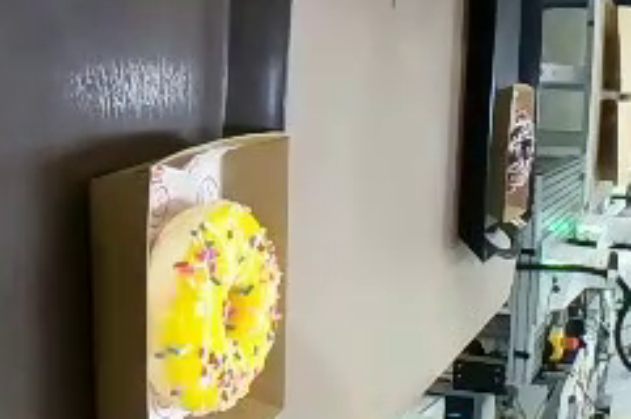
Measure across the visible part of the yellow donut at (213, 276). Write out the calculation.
True size ≈ 8.7 cm
Edges: (213, 205), (213, 409)
Apparent size = 409 - 205 = 204 px
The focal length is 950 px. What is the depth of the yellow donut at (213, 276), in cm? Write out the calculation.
Distance = focal length · true size / apparent size = 950 · 8.7 / 204 = 40.5 cm
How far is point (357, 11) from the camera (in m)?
0.622
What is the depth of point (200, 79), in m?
0.423
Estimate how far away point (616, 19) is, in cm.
253.6
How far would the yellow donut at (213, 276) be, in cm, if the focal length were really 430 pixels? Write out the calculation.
Distance = focal length · true size / apparent size = 430 · 8.7 / 204 = 18.3 cm
